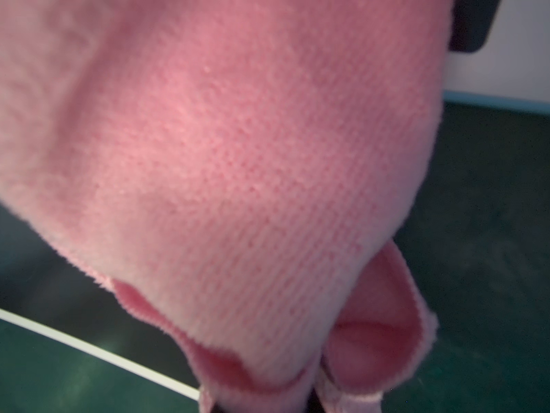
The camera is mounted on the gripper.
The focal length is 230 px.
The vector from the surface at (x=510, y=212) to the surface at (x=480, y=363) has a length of 5.8 centimetres.
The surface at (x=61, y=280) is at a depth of 11.3 centimetres.
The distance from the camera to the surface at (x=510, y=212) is 8.4 centimetres.
